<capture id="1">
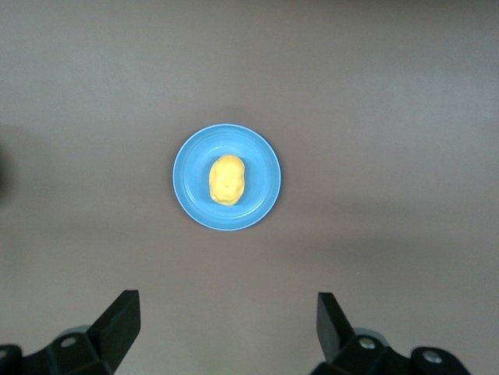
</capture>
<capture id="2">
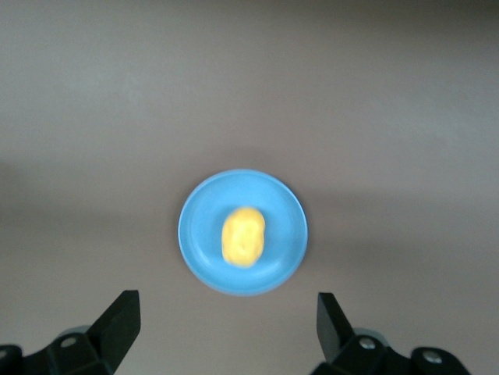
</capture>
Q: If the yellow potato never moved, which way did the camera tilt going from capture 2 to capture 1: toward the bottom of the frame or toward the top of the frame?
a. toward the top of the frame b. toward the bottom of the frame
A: b
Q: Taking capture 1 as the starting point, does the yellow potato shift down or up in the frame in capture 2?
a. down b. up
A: a
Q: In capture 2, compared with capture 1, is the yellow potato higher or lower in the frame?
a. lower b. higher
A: a
